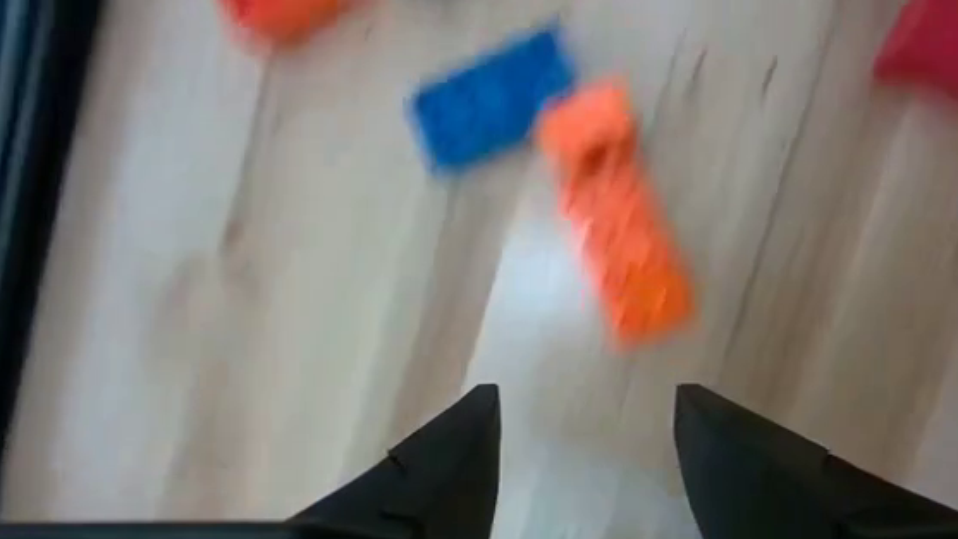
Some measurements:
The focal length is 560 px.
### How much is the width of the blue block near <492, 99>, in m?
about 0.036 m

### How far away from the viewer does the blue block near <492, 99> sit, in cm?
about 20.6 cm

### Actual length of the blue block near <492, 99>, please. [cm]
about 6.3 cm

